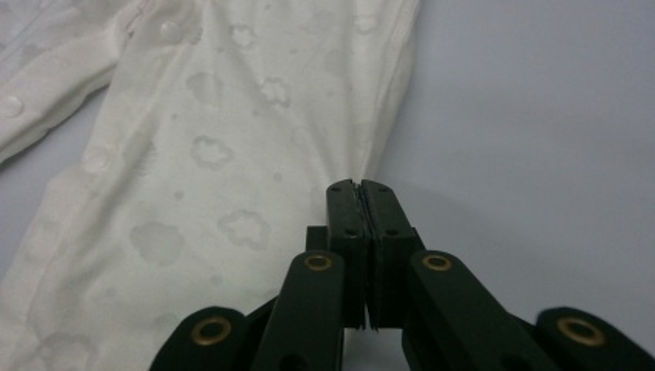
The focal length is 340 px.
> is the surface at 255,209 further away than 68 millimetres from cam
Yep
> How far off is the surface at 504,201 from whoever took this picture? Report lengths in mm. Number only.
123
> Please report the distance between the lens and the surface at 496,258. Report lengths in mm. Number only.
115
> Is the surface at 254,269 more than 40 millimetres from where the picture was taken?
Yep
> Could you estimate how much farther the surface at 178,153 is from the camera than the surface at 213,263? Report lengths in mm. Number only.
26
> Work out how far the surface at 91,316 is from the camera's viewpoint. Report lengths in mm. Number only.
91
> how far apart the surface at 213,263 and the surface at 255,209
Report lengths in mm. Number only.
22
